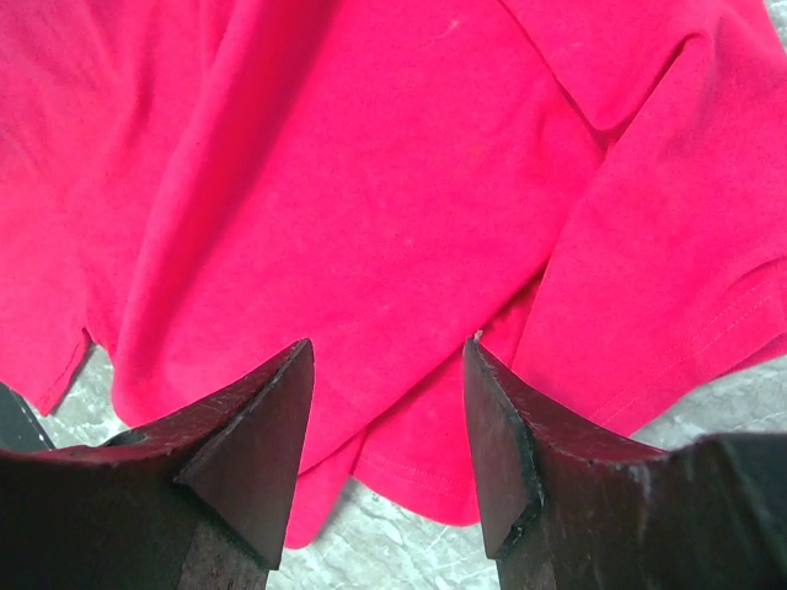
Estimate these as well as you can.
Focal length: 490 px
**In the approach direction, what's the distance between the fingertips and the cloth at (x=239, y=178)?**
148mm

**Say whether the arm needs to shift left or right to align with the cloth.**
Left

